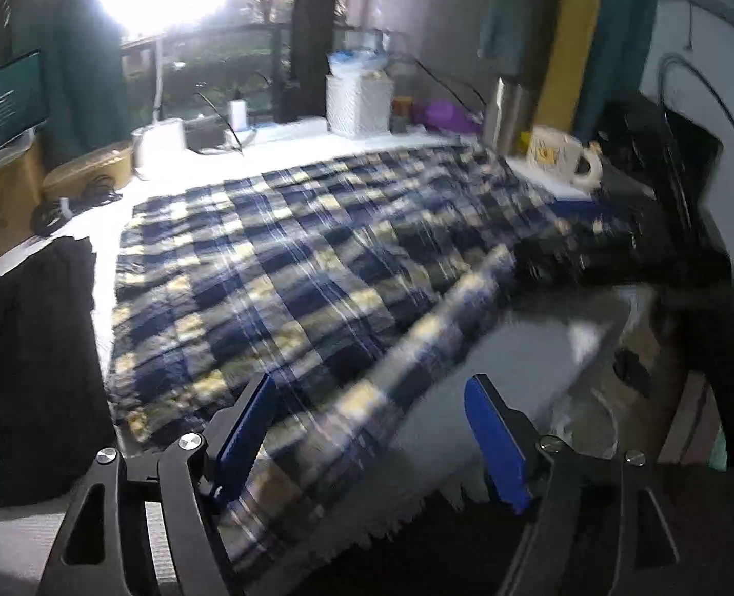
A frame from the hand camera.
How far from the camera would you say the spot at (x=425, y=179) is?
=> 13.3 in
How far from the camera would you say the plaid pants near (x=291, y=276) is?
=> 7.6 in
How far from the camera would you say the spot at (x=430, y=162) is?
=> 15.1 in
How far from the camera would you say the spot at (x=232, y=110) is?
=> 17.7 in
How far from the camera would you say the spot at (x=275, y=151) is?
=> 17.6 in
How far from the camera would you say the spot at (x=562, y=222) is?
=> 10.2 in
